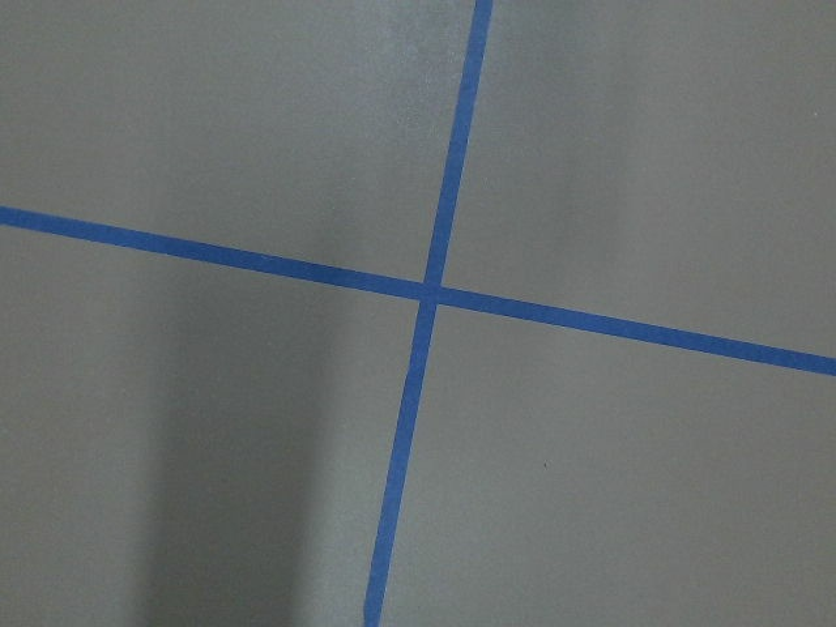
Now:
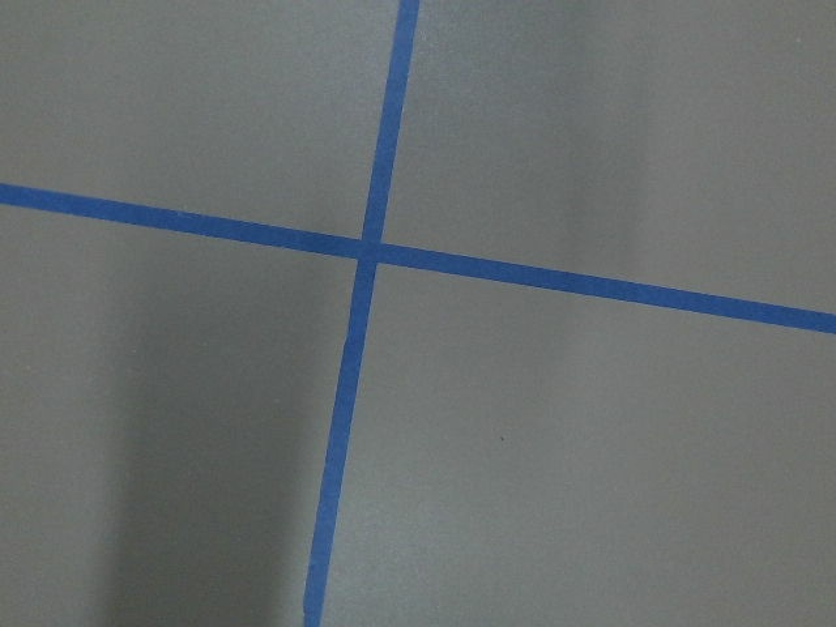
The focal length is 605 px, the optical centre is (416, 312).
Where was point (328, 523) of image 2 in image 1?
[388, 538]
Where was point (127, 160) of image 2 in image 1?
[217, 208]
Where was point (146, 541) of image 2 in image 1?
[224, 551]
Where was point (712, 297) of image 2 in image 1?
[736, 340]
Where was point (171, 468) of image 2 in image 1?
[248, 485]
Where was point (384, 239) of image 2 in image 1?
[444, 283]
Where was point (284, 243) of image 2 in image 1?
[354, 285]
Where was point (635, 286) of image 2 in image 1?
[667, 330]
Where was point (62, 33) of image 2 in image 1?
[162, 94]
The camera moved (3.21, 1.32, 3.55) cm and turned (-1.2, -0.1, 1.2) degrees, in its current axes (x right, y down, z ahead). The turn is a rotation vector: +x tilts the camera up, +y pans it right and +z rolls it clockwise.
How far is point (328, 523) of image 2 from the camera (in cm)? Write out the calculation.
Same point in image 1: (388, 538)
Lens distortion: small
With the camera's turn undone = (388, 538) rotated by (1.2, 0.1, -1.2) degrees = (394, 524)
Parallax in x = 394 - 328 = 66 px
Pixels from centre = 394 - 416 = -22 px
Depth = (focal length * move right - pixels from centre * move ahead) / parallax = (605 * 3.21 - (-22) * 3.55) / 66 = (1942.05 - (-78.1)) / 66 = 2020.15 / 66 = 30.6 cm
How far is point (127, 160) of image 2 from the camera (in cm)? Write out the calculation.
Same point in image 1: (217, 208)
Lens distortion: small
With the camera's turn undone = (217, 208) rotated by (1.2, 0.1, -1.2) degrees = (215, 199)
Parallax in x = 215 - 127 = 88 px
Pixels from centre = 215 - 416 = -201 px
Depth = (focal length * move right - pixels from centre * move ahead) / parallax = (605 * 3.21 - (-201) * 3.55) / 88 = (1942.05 - (-713.55)) / 88 = 2655.6 / 88 = 30.2 cm
